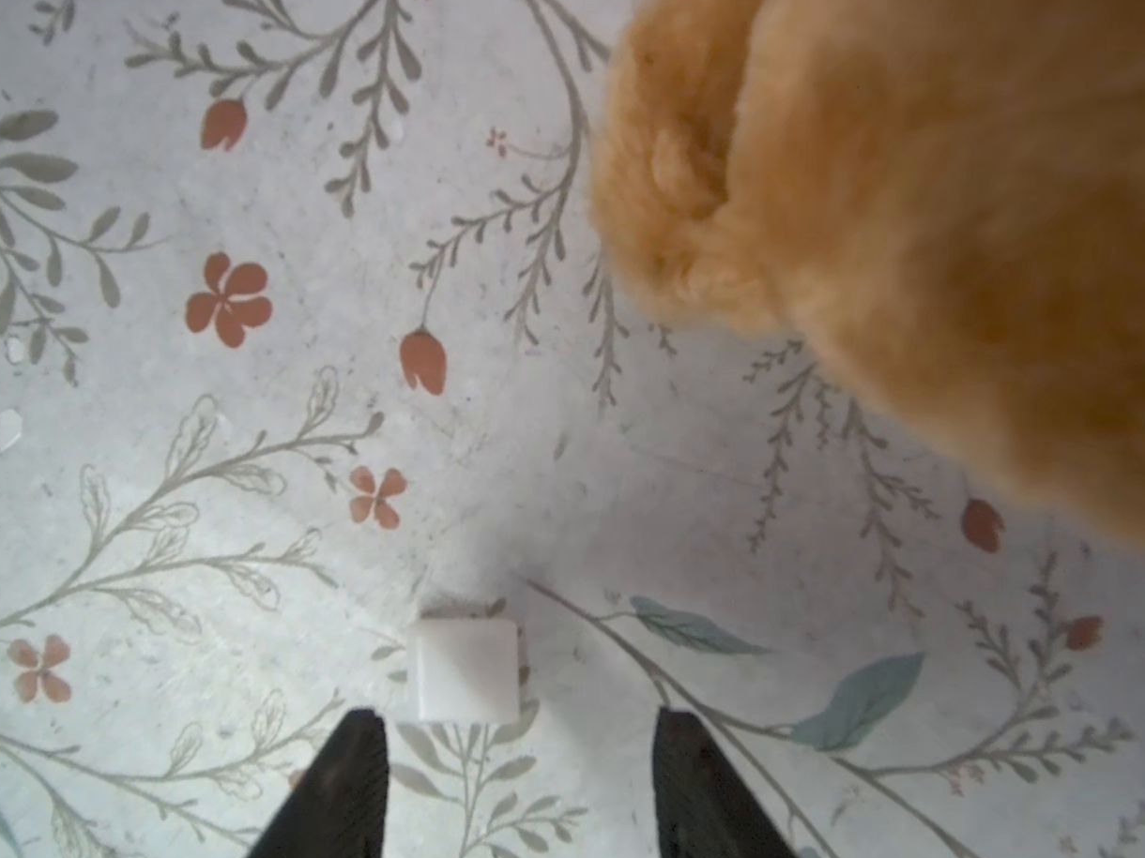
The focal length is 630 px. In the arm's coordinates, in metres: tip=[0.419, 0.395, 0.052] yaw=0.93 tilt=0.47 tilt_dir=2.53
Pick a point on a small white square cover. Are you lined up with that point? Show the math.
Small white square cover: at (467, 669)
Going straight down, the gripper lands at: (525, 669)
Gap right in the image ≈ -0.011 m
Gap up in the image ≈ 0.000 m
Image right, in the arm's axes = (cos(yaw), sin(yaw)) = (cos(0.93), sin(0.93)) = (0.598, 0.802)
Image up, in the arm's axes = (-sin(yaw), cos(yaw)) = (-0.802, 0.598)
Move = gap right * image right + gap up * image up = -0.011 * (0.598, 0.802) + 0.000 * (-0.802, 0.598) = (-0.007, -0.009) m
Target = tip + move = (0.419, 0.395) + (-0.007, -0.009) = (0.412, 0.386) m
Distance to move = sqrt((-0.007)^2 + (-0.009)^2) = 0.011 m
Lined up (within 0.02 m)? 0.011 < 0.02, so yes
